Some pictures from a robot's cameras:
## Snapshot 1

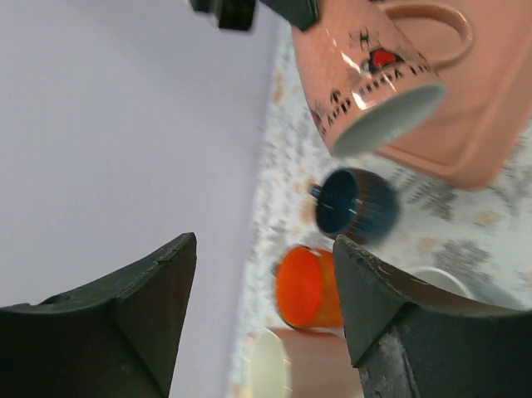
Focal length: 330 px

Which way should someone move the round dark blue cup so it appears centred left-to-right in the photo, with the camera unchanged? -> left
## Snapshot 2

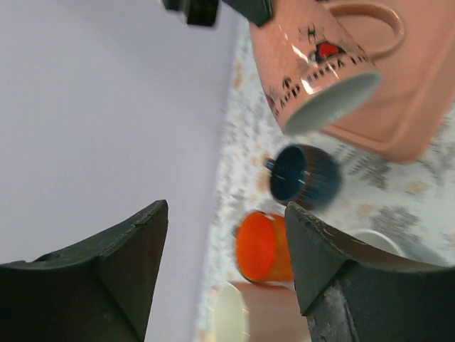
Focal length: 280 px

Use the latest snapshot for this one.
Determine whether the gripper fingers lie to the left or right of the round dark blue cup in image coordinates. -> left
